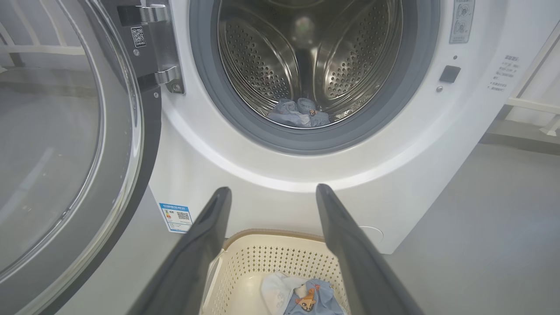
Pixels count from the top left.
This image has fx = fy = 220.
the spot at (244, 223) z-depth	19.3 inches.
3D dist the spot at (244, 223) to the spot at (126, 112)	14.2 inches.
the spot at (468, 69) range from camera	11.1 inches.
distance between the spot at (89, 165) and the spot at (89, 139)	1.0 inches.
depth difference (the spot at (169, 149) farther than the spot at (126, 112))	7.1 inches.
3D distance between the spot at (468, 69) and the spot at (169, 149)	18.5 inches.
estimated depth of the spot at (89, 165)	8.4 inches.
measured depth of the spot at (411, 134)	13.7 inches.
